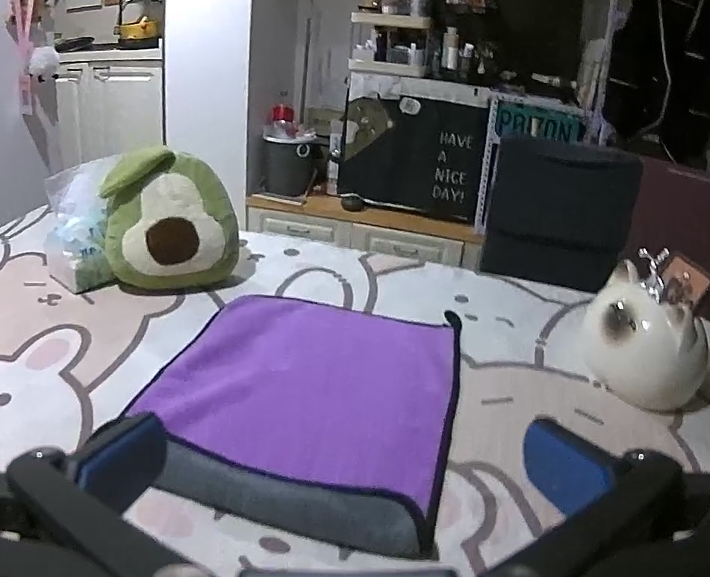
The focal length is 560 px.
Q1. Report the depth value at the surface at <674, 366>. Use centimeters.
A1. 52.2 centimeters

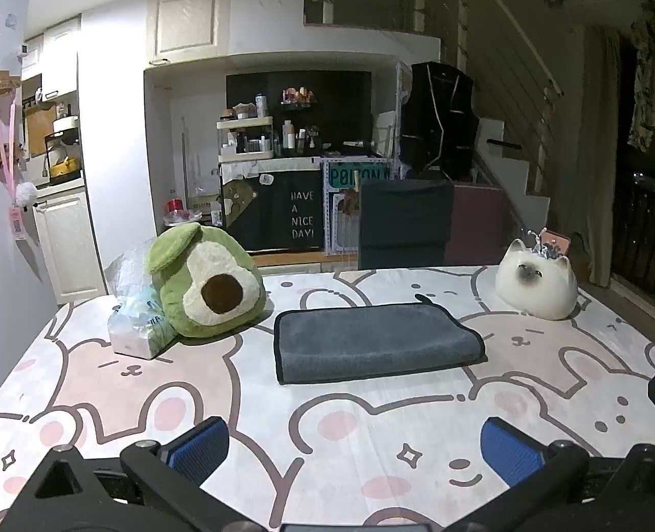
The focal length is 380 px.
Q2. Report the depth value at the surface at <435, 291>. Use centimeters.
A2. 74.9 centimeters

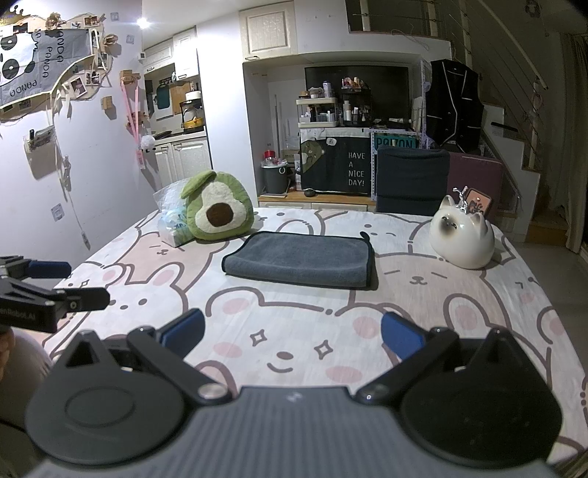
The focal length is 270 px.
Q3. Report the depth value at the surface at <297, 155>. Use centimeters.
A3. 247.6 centimeters

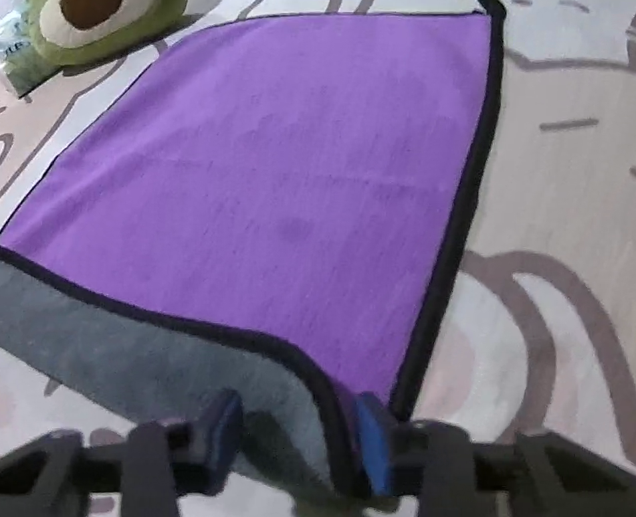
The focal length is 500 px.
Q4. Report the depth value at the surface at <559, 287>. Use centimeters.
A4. 18.8 centimeters

